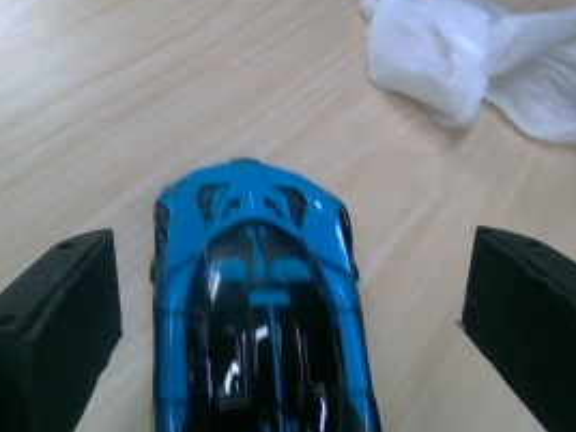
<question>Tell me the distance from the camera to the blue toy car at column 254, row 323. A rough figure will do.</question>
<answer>12 centimetres</answer>
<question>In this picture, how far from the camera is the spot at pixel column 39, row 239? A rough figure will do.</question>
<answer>16 centimetres</answer>
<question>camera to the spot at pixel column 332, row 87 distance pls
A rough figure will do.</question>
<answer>23 centimetres</answer>
